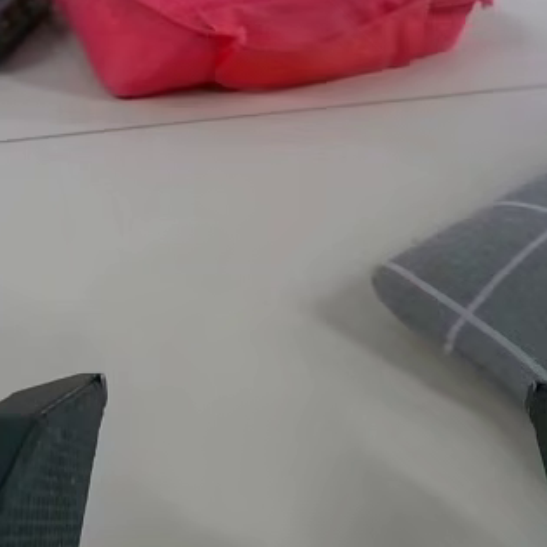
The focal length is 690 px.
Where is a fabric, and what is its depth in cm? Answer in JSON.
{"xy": [233, 14], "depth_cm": 29.8}
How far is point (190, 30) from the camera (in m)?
0.293
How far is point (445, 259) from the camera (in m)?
0.180
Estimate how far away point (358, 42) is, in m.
0.321
